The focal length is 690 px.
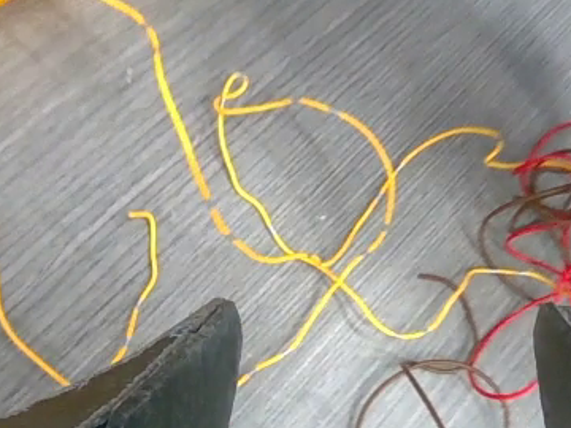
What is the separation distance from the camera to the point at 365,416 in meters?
0.254

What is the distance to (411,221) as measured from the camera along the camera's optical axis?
269 mm

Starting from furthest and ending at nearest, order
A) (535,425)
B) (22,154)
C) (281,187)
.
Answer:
(535,425) > (281,187) > (22,154)

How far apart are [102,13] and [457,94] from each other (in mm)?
138

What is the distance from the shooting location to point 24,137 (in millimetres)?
231

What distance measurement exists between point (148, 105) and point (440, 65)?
0.119 metres

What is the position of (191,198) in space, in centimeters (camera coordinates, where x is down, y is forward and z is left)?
(-0.5, 24.4, 3.1)

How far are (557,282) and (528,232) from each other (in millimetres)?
27

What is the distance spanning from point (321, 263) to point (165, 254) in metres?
0.055

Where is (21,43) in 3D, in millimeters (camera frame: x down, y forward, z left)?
(-53, 234, 80)

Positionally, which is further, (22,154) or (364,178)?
(364,178)

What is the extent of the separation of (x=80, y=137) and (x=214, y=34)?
59 mm

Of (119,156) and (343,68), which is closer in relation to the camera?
(119,156)

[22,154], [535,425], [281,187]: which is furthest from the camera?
[535,425]

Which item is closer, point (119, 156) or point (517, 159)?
point (119, 156)

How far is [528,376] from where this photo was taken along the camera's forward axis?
278 mm

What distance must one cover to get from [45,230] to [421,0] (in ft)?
0.554

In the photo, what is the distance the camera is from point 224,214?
247 mm

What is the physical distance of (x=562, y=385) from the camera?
119 millimetres

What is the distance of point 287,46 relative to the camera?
0.858ft

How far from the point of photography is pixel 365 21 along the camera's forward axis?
0.896ft

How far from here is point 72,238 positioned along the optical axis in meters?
0.231

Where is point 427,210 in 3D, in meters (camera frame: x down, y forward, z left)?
(-0.002, 0.272, -0.058)
